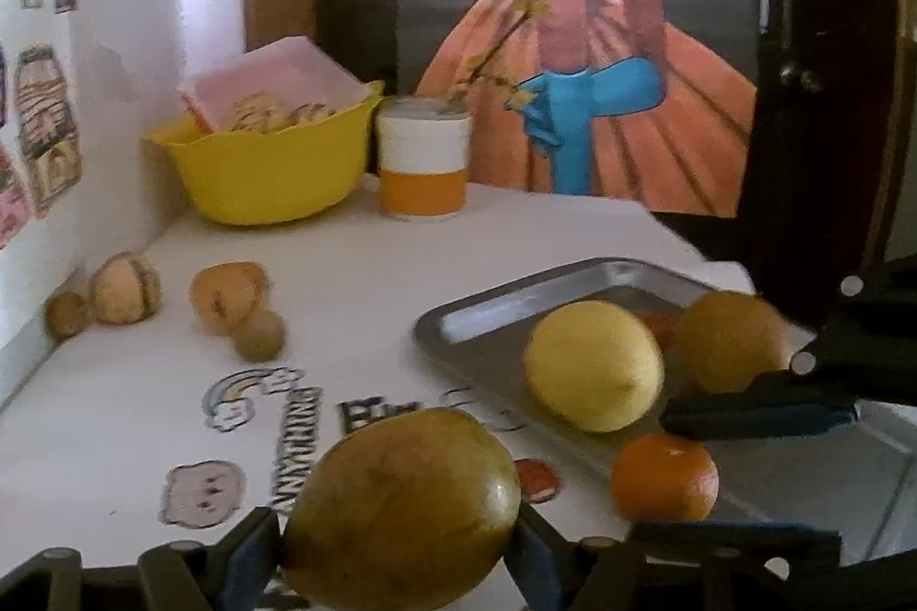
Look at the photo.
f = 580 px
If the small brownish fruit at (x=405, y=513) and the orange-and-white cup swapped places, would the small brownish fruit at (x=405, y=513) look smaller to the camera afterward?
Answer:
yes
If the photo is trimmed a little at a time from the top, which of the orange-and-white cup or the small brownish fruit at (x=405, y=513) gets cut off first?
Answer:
the orange-and-white cup
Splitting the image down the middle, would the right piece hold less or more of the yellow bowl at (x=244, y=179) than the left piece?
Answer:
less
